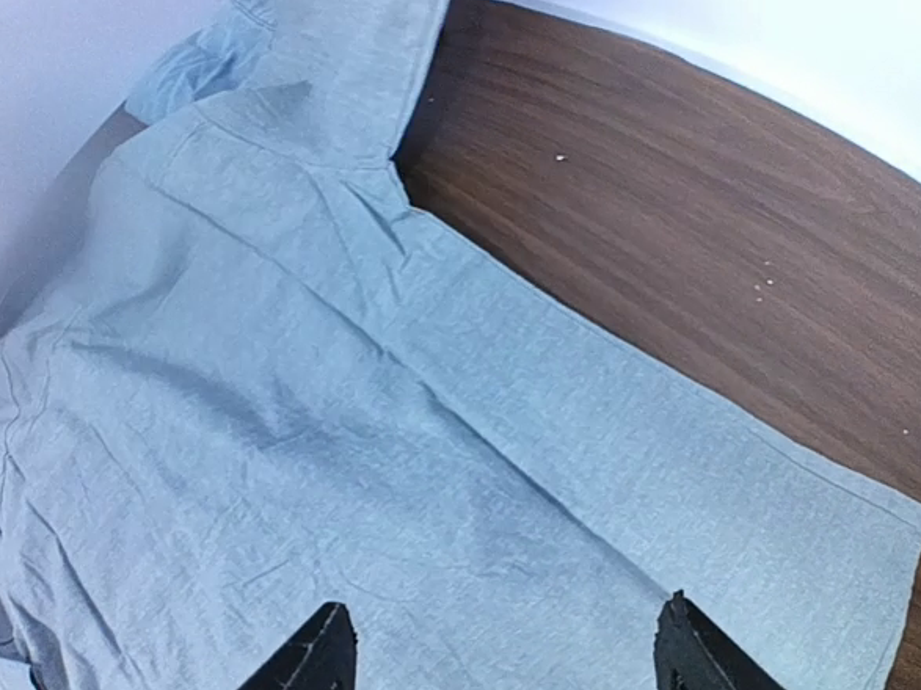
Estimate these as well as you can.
Question: hmm, the grey cloth seen at (281, 402)... left of my hand or right?
Answer: left

Question: What is the remaining forward travel for the fingers to reach the grey cloth seen at (281, 402) in centimeters?
Answer: ~17.7cm

